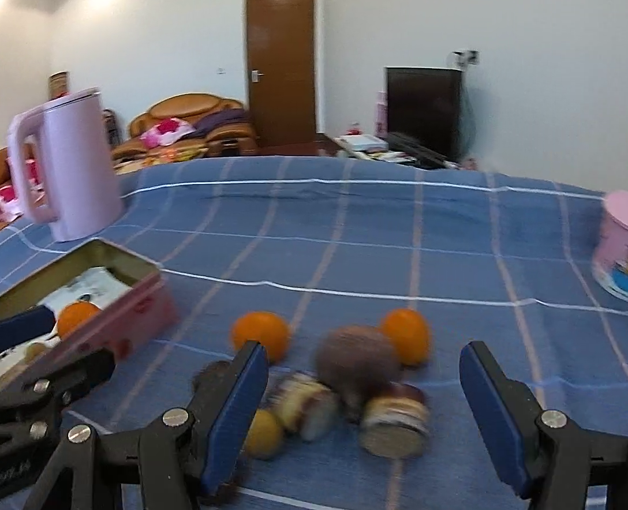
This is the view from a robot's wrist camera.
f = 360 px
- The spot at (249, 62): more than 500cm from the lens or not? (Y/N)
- N.
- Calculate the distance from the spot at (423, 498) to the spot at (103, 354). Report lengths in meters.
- Roughly 0.170m in a straight line.
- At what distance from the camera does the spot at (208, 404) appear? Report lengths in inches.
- About 3.2in from the camera.
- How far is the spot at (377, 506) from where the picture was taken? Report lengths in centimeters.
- It's roughly 14.0cm from the lens.
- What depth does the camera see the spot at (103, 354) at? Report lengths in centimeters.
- It's roughly 14.5cm from the lens.
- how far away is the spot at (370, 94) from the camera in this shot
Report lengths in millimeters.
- That's 2698mm.
